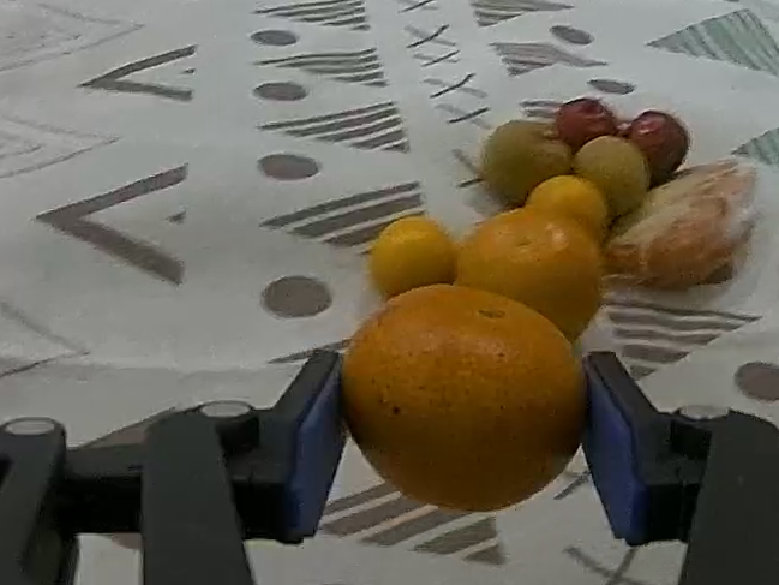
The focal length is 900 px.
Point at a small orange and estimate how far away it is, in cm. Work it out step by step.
Pixel: (413, 255)
Opposite edges: (368, 263), (453, 243)
Size in the image = sqrt((453 - 368)**2 + (263 - 243)**2) = 87 px
Real size ~ 2.3 cm
Depth = focal length * real size / size in the image = 900 * 2.3 / 87 = 23.8 cm
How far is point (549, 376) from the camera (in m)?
0.132
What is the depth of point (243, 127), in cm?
28.9
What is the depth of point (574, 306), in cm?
22.3
